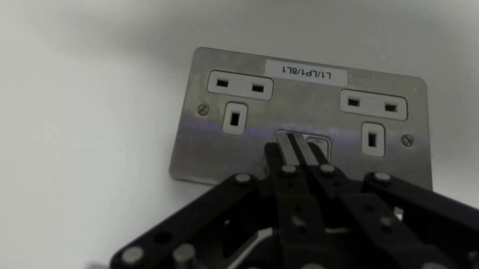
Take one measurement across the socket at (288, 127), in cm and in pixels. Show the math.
Physical size: about 14.6 cm
Edges: (181, 112), (430, 147)
Size in the image = sqrt((430 - 181)^2 + (147 - 112)^2) = 251 px
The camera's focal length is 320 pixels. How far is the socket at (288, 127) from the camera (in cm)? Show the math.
Depth = focal length * physical size / size in the image = 320 * 14.6 / 251 = 18.6 cm
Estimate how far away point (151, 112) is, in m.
0.194
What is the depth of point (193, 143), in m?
0.186
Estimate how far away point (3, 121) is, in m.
0.191
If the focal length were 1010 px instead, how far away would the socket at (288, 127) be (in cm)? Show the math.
Depth = focal length * physical size / size in the image = 1010 * 14.6 / 251 = 58.7 cm
